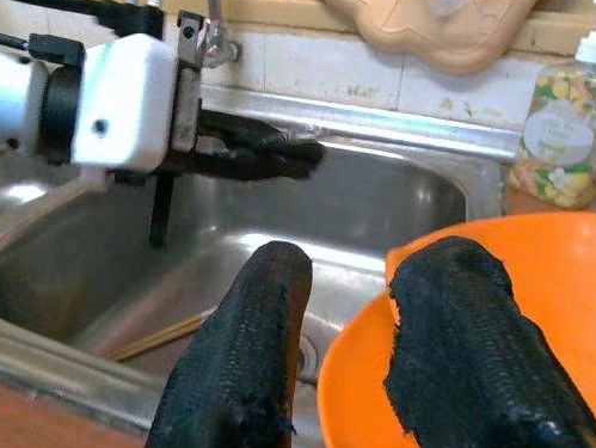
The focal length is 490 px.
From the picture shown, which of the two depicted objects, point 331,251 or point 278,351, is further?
point 331,251

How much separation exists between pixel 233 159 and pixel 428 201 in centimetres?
32.9

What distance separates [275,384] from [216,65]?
601 millimetres

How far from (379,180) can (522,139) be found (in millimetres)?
159

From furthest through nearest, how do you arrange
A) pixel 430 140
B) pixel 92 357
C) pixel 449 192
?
pixel 430 140 → pixel 449 192 → pixel 92 357

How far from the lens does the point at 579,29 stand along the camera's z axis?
0.497m

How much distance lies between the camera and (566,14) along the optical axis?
50.7 centimetres

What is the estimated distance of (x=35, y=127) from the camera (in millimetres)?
209

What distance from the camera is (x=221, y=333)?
7.0cm

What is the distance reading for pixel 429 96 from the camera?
1.906ft

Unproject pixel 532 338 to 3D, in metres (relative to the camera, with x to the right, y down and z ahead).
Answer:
(0.033, 0.016, 0.066)

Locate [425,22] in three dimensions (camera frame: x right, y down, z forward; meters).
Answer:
(0.144, -0.228, 0.531)

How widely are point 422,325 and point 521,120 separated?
545 mm

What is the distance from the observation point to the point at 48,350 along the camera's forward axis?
26.2 centimetres

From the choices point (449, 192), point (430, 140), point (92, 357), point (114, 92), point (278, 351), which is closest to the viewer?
point (278, 351)

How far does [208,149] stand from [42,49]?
3.29 inches

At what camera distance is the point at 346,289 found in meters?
0.568

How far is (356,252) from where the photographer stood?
593 millimetres

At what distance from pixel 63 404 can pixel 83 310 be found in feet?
0.833

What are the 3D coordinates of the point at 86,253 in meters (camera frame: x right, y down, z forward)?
(-0.201, 0.028, 0.465)

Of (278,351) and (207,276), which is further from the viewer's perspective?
(207,276)

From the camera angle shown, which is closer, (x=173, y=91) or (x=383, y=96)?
(x=173, y=91)

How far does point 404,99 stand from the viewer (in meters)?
0.595
